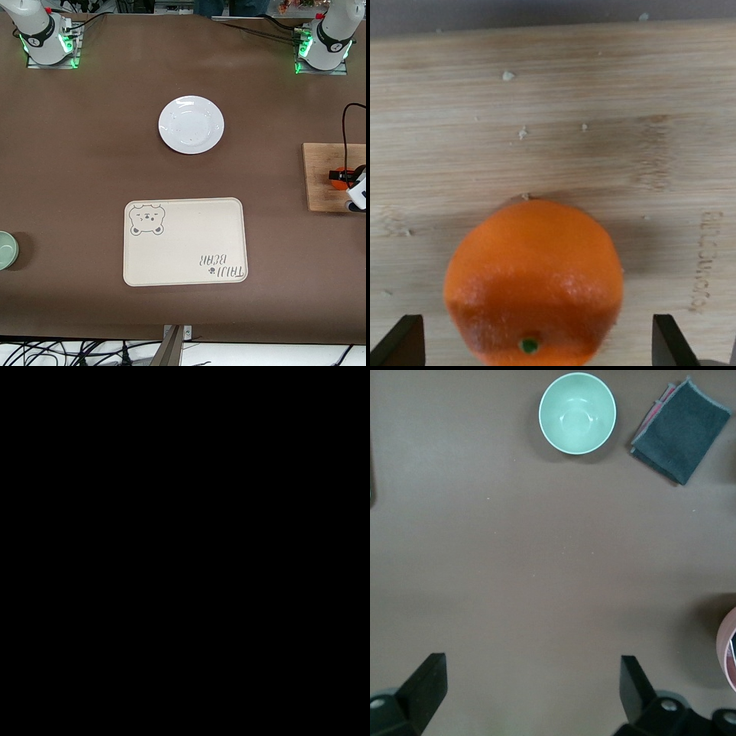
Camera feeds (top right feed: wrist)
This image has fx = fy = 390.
The 3D distance between the orange at (533, 282) and the wooden cutting board at (640, 113) comes to 8.0 centimetres.
The estimated depth of the wooden cutting board at (640, 113) from the camera is 15.9 centimetres.
Width-wise, the orange at (533, 282) comes in at 7.2 centimetres.
The z-distance from the camera to the orange at (533, 282) is 13.9 centimetres.
